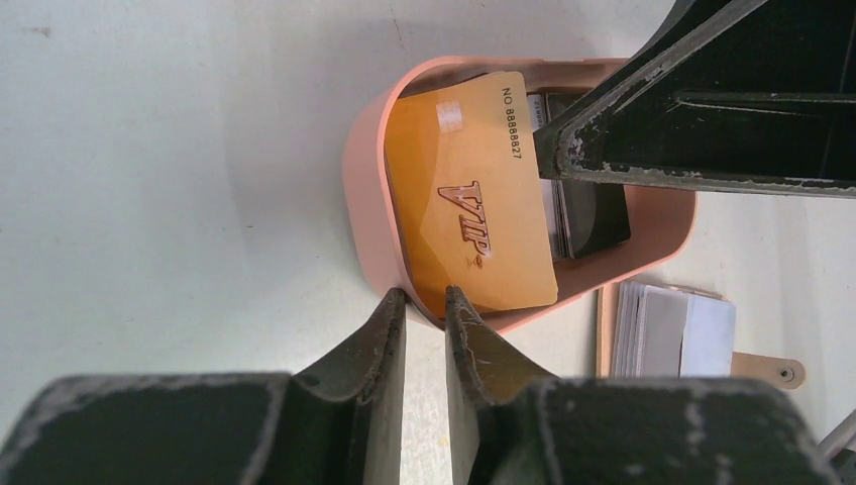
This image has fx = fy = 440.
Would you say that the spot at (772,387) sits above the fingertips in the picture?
Nope.

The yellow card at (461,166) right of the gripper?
Yep.

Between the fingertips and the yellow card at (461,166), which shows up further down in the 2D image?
The fingertips.

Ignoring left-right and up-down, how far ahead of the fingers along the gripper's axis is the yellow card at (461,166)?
45 millimeters.

